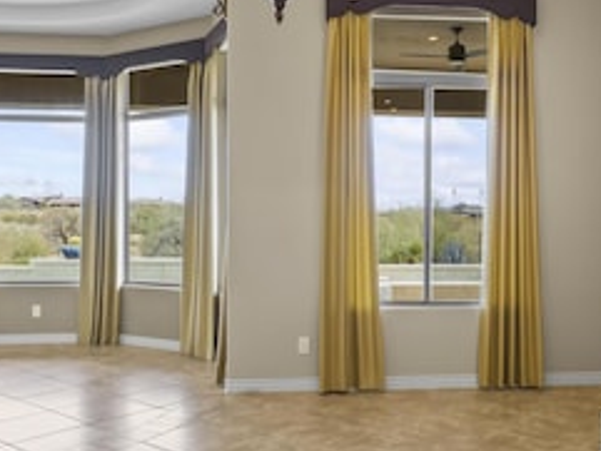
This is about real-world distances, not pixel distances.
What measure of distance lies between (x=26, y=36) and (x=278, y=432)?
538 cm

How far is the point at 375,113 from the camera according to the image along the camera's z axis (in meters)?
5.08

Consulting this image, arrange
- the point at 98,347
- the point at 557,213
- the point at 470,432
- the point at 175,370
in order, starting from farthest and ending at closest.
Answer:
the point at 98,347 > the point at 175,370 > the point at 557,213 > the point at 470,432

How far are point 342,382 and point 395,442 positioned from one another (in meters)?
1.06

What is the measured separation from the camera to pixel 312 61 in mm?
4873

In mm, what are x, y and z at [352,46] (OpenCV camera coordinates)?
(414, -1332, 4830)

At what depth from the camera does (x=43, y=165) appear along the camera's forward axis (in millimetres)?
7370

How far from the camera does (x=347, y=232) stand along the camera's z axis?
4.81 metres

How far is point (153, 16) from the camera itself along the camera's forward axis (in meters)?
6.49

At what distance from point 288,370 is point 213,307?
1.51m

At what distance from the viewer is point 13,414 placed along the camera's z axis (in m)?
4.58

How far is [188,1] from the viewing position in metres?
6.05

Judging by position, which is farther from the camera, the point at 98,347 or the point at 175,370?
the point at 98,347

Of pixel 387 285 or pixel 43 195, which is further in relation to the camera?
pixel 43 195

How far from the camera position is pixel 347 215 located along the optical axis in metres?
4.81

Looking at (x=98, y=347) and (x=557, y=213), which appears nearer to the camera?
(x=557, y=213)

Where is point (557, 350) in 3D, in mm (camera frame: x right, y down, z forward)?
(2015, 972, 4881)

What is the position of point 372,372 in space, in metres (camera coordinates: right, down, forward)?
(0.57, 1.11, 4.86)

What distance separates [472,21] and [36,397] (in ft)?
14.3

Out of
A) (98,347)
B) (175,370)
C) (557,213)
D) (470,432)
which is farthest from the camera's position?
(98,347)

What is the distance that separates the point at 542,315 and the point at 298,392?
1.96 m

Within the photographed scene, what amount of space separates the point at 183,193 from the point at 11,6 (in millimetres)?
2376

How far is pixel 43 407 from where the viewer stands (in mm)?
4750
